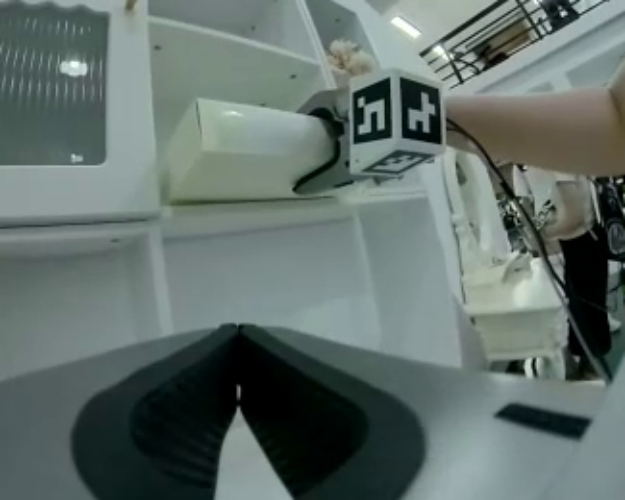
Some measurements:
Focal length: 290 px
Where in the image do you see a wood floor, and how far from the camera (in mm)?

Not in this picture.

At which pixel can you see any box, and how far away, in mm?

(243, 152), 261 millimeters

